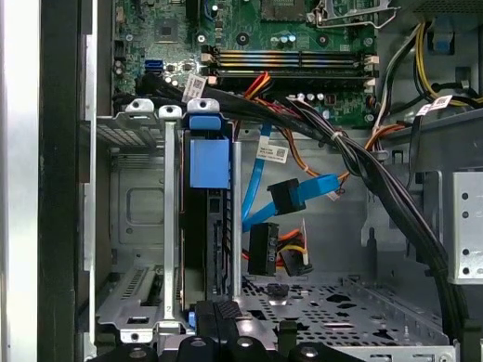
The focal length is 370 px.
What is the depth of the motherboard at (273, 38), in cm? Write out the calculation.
Real span ≈ 24.5 cm
Endpoints: (114, 38), (375, 38)
Apparent span = 375 - 114 = 261 px
Distance = focal length × real span / apparent span = 370 × 24.5 / 261 = 34.7 cm
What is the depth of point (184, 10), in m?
0.345
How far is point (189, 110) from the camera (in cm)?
19.9
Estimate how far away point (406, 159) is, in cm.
30.7
